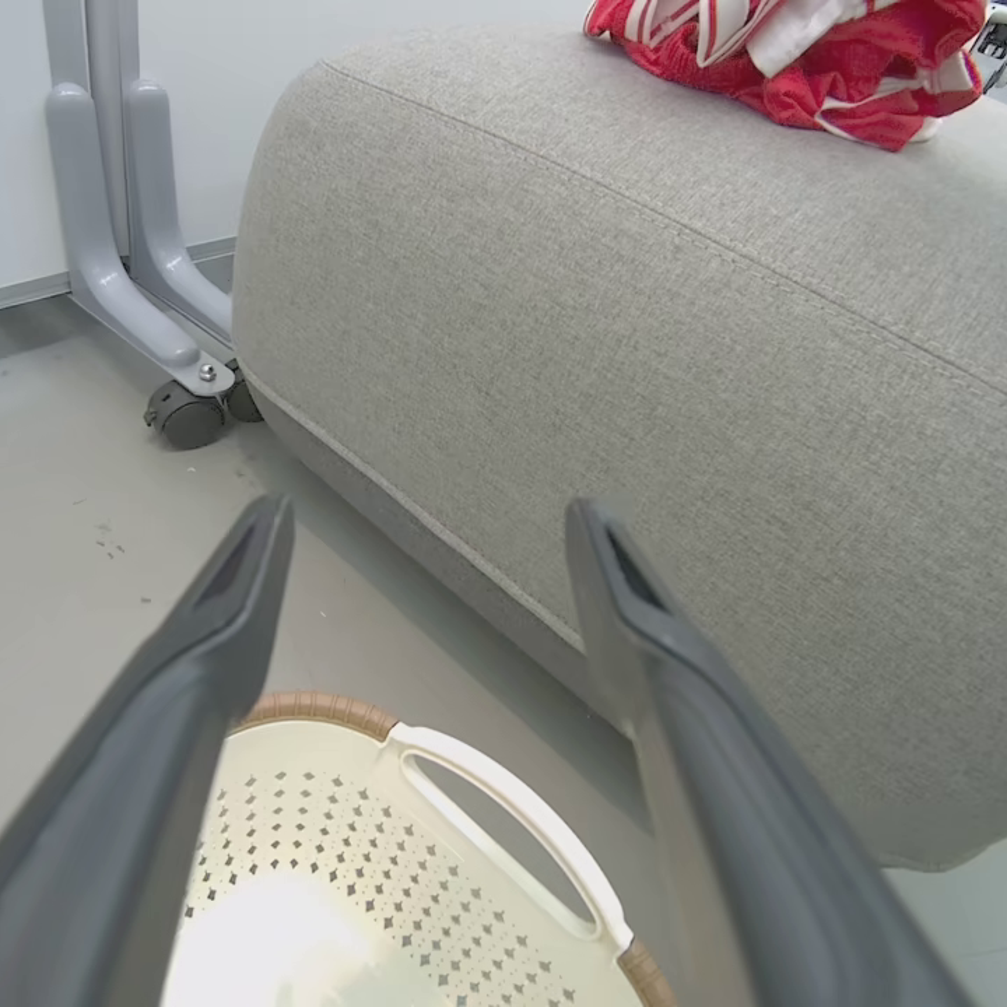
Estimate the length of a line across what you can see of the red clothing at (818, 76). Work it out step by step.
True size ≈ 15.4 cm
Endpoints: (656, 76), (979, 76)
Size in the image = 979 - 656 = 323 px
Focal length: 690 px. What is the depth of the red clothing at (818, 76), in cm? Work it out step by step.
Distance from the camera = focal length × true size / size in the image = 690 × 15.4 / 323 = 32.9 cm
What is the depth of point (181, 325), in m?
0.64
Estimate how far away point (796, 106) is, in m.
0.34
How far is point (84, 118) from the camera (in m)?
0.55
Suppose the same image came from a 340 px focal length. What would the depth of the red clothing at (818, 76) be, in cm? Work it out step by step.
Distance from the camera = focal length × true size / size in the image = 340 × 15.4 / 323 = 16.2 cm
